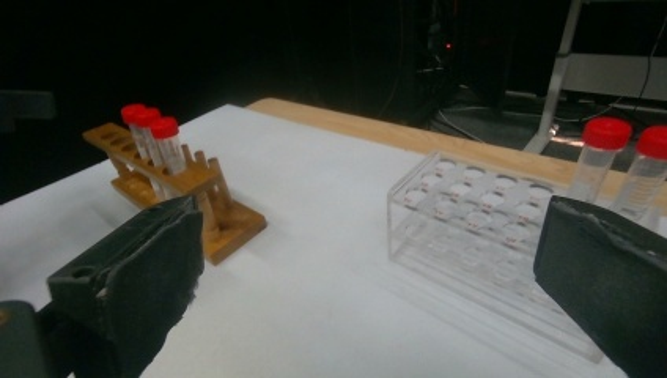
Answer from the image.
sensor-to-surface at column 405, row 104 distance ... 1646 mm
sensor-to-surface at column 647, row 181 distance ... 193 mm
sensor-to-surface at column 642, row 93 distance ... 1274 mm
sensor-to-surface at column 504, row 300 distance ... 254 mm
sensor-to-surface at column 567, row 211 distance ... 77 mm
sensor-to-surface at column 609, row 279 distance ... 68 mm
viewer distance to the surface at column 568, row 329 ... 229 mm
